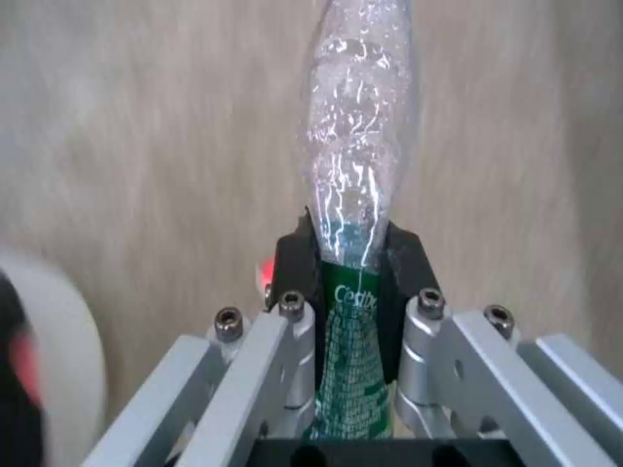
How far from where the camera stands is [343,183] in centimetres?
11.7

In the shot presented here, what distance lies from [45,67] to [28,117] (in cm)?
8.0

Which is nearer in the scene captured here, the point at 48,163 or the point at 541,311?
the point at 541,311

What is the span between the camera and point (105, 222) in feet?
1.520

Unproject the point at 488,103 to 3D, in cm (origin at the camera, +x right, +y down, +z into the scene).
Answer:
(29.6, -16.5, 52.7)

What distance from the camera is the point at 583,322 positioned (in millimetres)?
419

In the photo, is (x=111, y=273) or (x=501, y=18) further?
(x=501, y=18)

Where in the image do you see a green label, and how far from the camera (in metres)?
(352, 331), 0.113 metres

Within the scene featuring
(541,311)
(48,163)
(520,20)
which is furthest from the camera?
(520,20)

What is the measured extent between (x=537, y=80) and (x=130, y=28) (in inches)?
28.67

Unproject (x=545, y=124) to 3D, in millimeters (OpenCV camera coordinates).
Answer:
(382, -136, 514)

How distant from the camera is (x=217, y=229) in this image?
18.12 inches

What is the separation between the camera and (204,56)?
1.824 ft

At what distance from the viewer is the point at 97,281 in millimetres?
438

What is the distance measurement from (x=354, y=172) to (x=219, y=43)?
0.541 m

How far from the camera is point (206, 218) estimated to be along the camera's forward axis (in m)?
0.465

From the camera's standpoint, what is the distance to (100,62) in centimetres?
55.2

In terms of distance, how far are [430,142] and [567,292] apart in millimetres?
246
